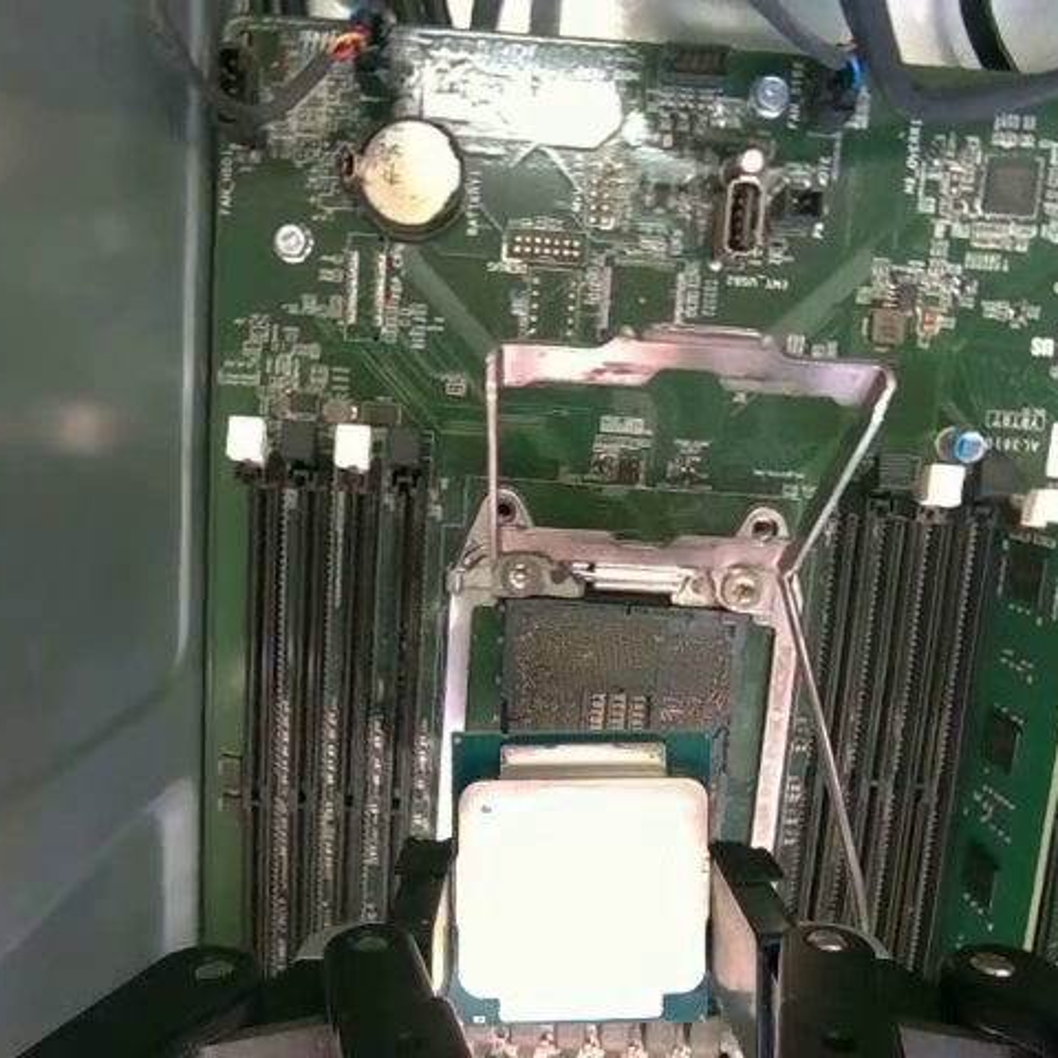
distance camera to the chip at (1012, 177) (centimetres): 18.0
true width of the chip at (1012, 177) (centimetres): 1.2
